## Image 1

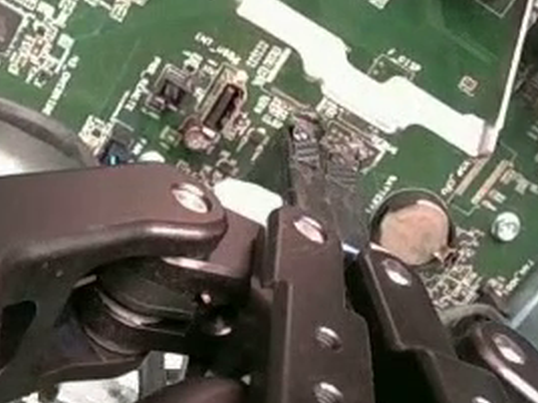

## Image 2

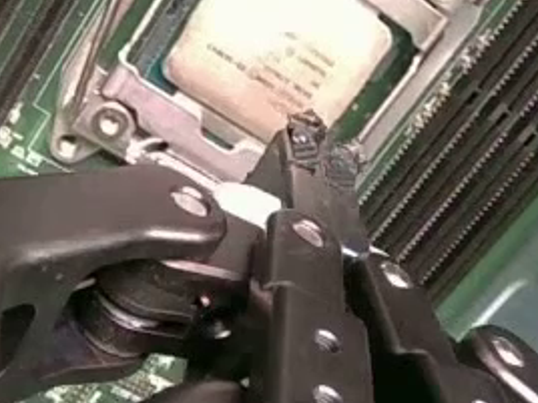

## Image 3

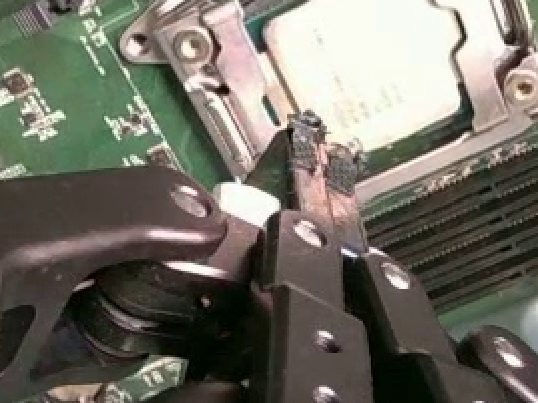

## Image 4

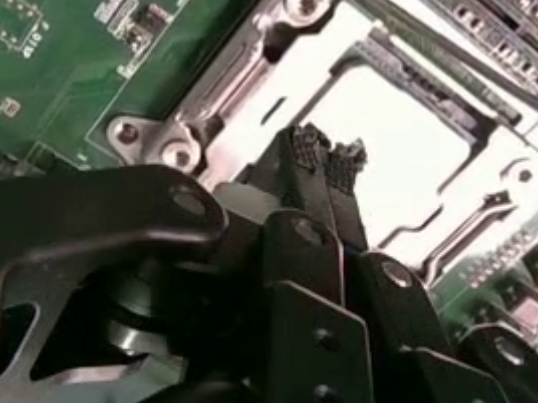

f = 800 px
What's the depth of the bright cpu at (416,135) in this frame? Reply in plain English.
That's 186 mm.

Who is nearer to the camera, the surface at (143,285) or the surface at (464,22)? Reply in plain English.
the surface at (143,285)

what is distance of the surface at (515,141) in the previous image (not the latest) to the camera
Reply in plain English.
Looks like 215 mm.

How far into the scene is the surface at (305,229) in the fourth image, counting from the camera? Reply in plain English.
About 129 mm.

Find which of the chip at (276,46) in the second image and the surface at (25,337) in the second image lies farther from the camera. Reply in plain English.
It's the chip at (276,46) in the second image.

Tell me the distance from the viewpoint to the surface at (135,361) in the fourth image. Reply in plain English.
It's 112 mm away.

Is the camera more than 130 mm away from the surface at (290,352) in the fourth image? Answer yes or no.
no

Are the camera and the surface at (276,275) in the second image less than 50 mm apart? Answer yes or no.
no

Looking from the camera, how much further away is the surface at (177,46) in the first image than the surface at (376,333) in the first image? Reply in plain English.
The surface at (177,46) in the first image sits 86 mm further back.

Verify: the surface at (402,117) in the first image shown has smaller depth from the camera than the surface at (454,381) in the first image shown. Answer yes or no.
no

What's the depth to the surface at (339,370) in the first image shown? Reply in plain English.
I'd estimate 91 mm.

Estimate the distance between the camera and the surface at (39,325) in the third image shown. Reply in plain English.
Looks like 99 mm.

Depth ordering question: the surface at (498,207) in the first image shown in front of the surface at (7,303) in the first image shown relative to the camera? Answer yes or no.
no

